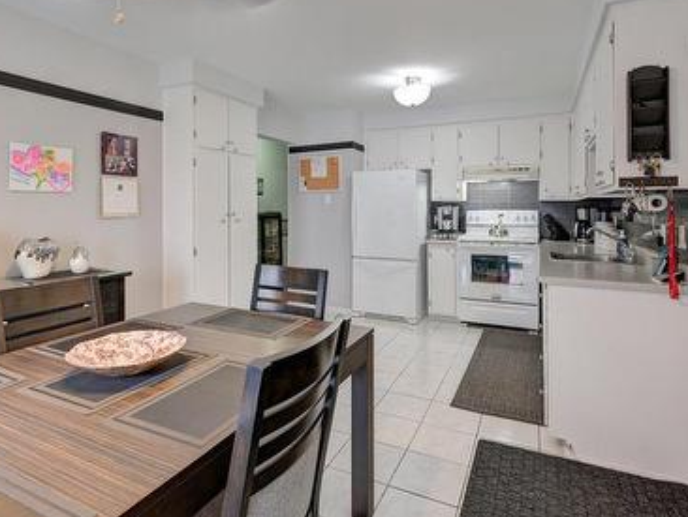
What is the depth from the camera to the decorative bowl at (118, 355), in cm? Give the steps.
Opposite edges: (64, 359), (186, 344)
Real size parallel to the image plane ≈ 37.3 cm
Apparent size = √((186 - 64)² + (359 - 344)²) = 123 px
Focal length ≈ 420 px
Distance = focal length · real size / apparent size = 420 · 37.3 / 123 = 127.4 cm
